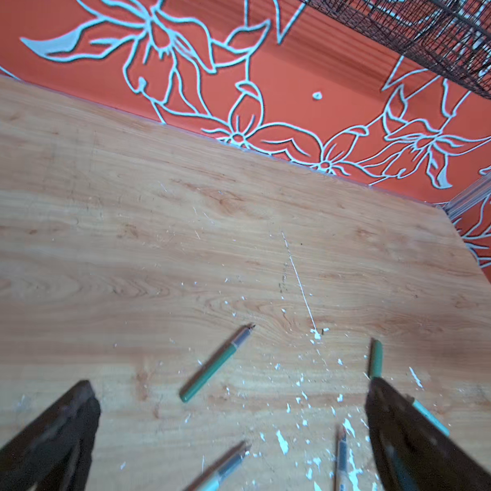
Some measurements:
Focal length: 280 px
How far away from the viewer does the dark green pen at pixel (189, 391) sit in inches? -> I'd estimate 11.6 inches.
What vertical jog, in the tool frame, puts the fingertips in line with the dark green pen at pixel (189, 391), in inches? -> Shift 7.2 inches down.
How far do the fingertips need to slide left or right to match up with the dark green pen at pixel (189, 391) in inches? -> It's 1.5 inches left.
